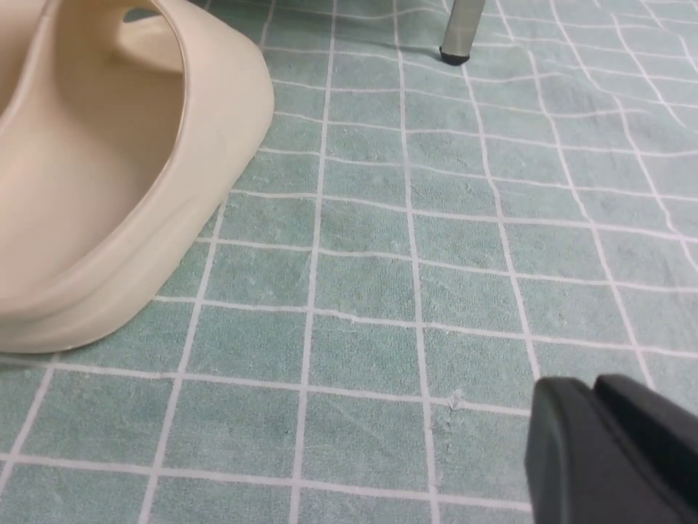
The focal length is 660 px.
Query: The point at x=291, y=191 closer than 160 millimetres to the lens?
Result: no
Query: Based on this photo, what's the distance between the point at x=638, y=467 and the point at x=187, y=107? Spell it out.
Result: two hundred fifty millimetres
Query: The point at x=198, y=398 from the point at x=257, y=442, distance? Spell it out.
Result: thirty millimetres
Query: What depth does the camera see the point at x=353, y=227 at? Spell it out.
Result: three hundred thirty-two millimetres
Query: closest to cam between the point at x=540, y=370 and the point at x=638, y=467?
Result: the point at x=638, y=467
